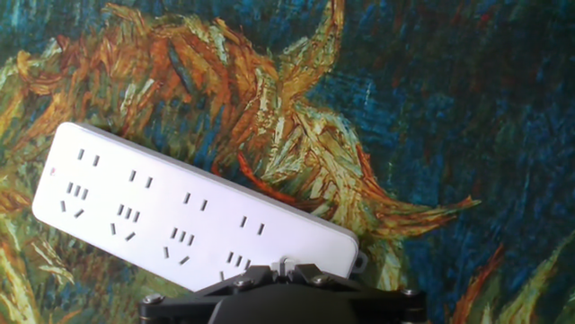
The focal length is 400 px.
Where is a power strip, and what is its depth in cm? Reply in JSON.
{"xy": [178, 220], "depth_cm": 27.4}
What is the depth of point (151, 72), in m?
0.310
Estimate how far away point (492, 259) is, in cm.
26.9
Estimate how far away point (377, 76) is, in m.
0.282
